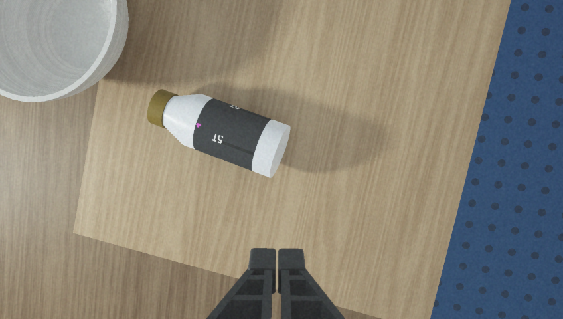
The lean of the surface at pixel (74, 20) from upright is 90°.
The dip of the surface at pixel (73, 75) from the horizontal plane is 53°.
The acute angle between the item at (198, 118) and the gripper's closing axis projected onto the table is 19°.
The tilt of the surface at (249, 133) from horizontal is 18°.
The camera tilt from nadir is 10°.
